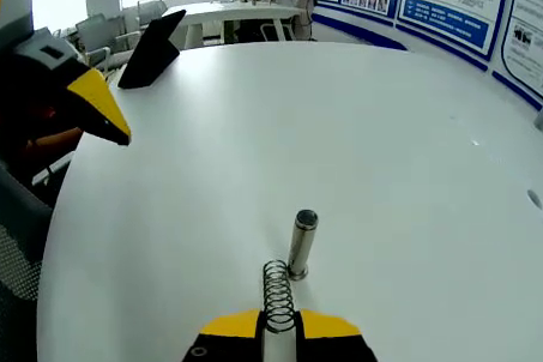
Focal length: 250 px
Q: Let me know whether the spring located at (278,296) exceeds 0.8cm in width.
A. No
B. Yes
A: B
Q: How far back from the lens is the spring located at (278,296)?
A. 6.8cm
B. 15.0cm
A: B
